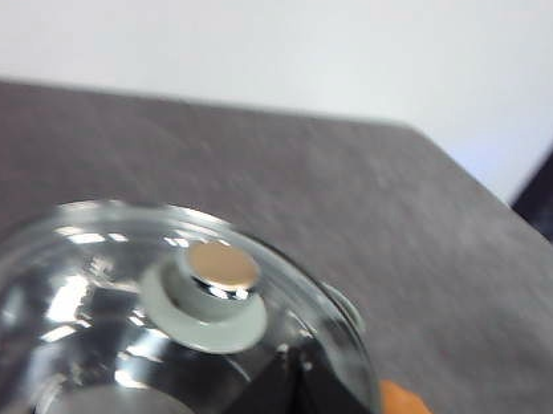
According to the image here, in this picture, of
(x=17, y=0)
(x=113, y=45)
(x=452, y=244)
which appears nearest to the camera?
(x=17, y=0)

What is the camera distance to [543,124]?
1.433m

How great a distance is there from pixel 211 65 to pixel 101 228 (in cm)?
53.1

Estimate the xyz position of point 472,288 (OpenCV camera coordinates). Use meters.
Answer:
(0.257, 0.107, 0.777)

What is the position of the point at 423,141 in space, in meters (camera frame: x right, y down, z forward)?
(0.283, -0.126, 1.161)

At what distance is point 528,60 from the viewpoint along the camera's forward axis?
123.5 cm

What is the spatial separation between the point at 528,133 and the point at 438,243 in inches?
28.83

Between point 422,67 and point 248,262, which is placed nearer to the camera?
point 248,262

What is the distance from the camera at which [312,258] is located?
2.264 feet

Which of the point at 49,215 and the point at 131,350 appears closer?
the point at 49,215

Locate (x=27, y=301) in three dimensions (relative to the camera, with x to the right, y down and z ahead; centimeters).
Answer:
(-14.4, 5.5, 35.1)

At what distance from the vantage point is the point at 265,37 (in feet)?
2.894

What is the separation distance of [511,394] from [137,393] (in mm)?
415

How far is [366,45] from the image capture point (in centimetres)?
99.1

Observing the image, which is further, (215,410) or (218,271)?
(215,410)

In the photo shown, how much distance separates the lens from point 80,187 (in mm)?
624

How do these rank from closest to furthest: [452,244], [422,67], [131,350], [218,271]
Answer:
[218,271], [131,350], [452,244], [422,67]

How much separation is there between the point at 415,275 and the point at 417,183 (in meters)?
0.267

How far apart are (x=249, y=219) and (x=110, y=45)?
0.947ft

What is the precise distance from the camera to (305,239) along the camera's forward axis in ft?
2.345

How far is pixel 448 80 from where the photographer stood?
1157 mm

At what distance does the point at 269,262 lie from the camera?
0.420m

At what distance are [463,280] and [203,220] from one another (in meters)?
0.477
